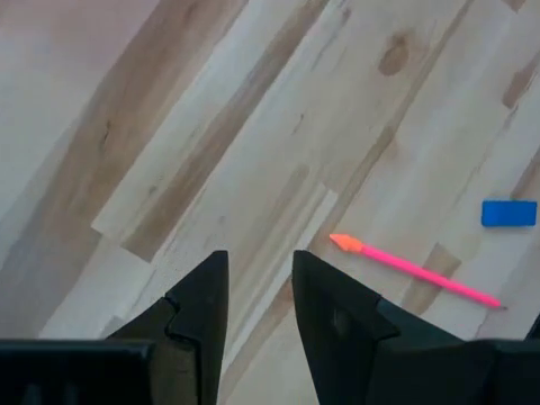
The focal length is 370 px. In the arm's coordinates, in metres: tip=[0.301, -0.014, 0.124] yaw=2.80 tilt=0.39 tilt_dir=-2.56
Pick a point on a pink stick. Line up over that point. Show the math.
Pink stick: at (369, 251)
Spot straight below the gripper: (198, 226)
Error right in the image ≈ 0.129 m
Error up in the image ≈ -0.021 m
Image right, in the arm's axes = (cos(yaw), sin(yaw)) = (cos(2.80), sin(2.80)) = (-0.942, 0.335)
Image up, in the arm's axes = (-sin(yaw), cos(yaw)) = (-0.335, -0.942)
Move = error right * image right + error up * image up = 0.129 * (-0.942, 0.335) + (-0.021) * (-0.335, -0.942) = (-0.114, 0.063) m
New position = tip + move = (0.301, -0.014) + (-0.114, 0.063) = (0.187, 0.049) m
Distance to move = sqrt((-0.114)^2 + 0.063^2) = 0.130 m
Lined up before moving (within 0.02 m)? 0.130 >= 0.02, so no
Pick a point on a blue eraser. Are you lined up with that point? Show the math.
Blue eraser: at (504, 213)
Spot straight below the gripper: (198, 226)
Error right in the image ≈ 0.256 m
Error up in the image ≈ 0.005 m
Image right, in the arm's axes = (cos(yaw), sin(yaw)) = (cos(2.80), sin(2.80)) = (-0.942, 0.335)
Image up, in the arm's axes = (-sin(yaw), cos(yaw)) = (-0.335, -0.942)
Move = error right * image right + error up * image up = 0.256 * (-0.942, 0.335) + 0.005 * (-0.335, -0.942) = (-0.243, 0.081) m
New position = tip + move = (0.301, -0.014) + (-0.243, 0.081) = (0.058, 0.067) m
Distance to move = sqrt((-0.243)^2 + 0.081^2) = 0.256 m
Lined up (within 0.02 m)? 0.256 >= 0.02, so no
